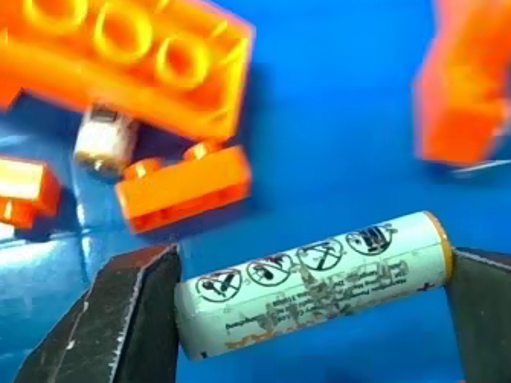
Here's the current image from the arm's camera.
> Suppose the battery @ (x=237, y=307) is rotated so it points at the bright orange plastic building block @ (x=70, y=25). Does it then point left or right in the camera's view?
Left
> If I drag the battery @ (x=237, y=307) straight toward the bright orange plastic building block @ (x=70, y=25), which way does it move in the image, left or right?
Left
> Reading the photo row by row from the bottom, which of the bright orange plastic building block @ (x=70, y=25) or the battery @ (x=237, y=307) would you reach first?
The battery
